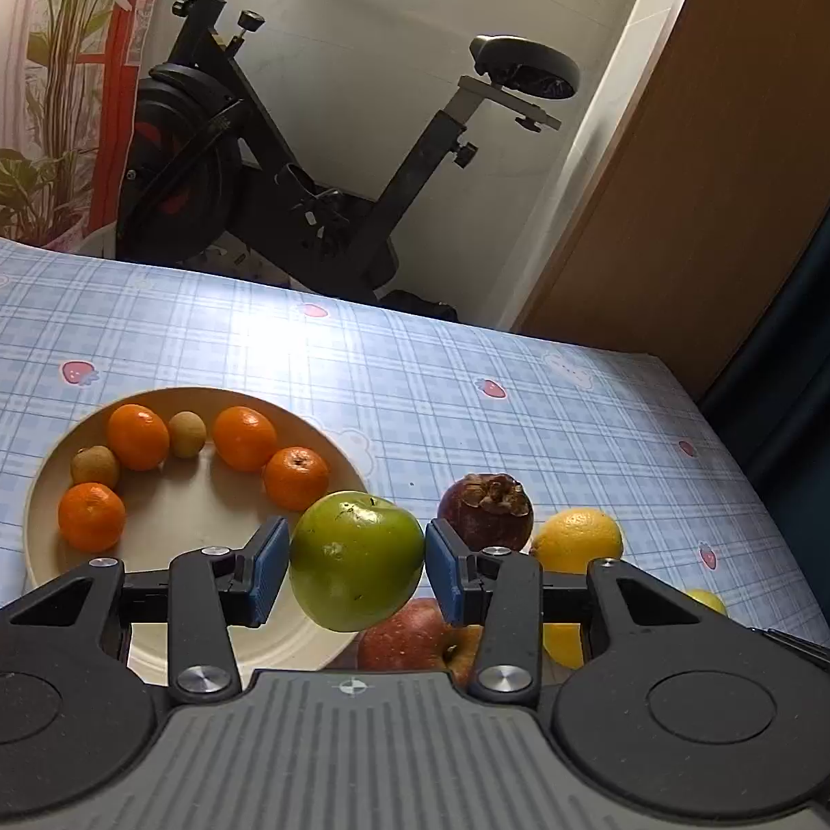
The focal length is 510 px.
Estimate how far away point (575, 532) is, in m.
0.29
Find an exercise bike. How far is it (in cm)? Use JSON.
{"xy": [187, 189], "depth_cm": 104.9}
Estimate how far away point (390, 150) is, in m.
1.17
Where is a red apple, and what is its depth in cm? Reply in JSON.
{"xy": [416, 639], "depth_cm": 20.6}
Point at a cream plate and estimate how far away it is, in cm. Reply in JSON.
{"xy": [195, 504], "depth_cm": 28.1}
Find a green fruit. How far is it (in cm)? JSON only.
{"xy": [358, 550], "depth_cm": 13.5}
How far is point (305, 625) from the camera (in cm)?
24.5
